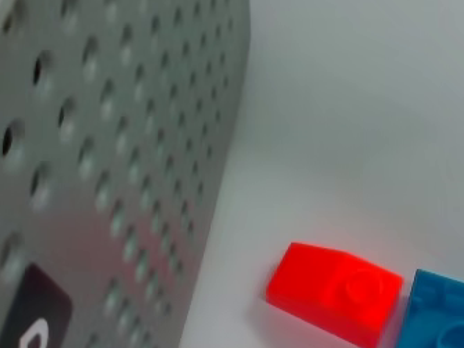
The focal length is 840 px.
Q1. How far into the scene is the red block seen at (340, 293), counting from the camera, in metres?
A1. Around 0.209 meters.

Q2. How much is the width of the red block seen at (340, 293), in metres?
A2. Around 0.021 meters.

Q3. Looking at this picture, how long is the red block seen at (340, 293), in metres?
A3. Around 0.032 meters.

